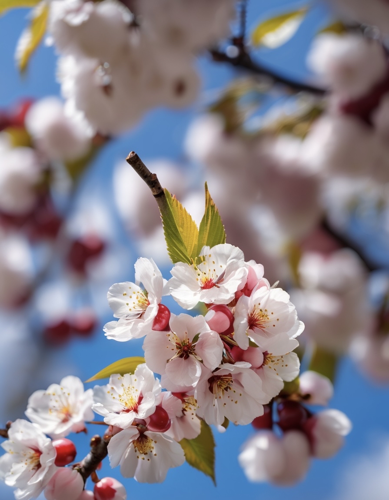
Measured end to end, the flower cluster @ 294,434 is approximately 5.4 cm.
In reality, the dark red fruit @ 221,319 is 1.1 cm wide.
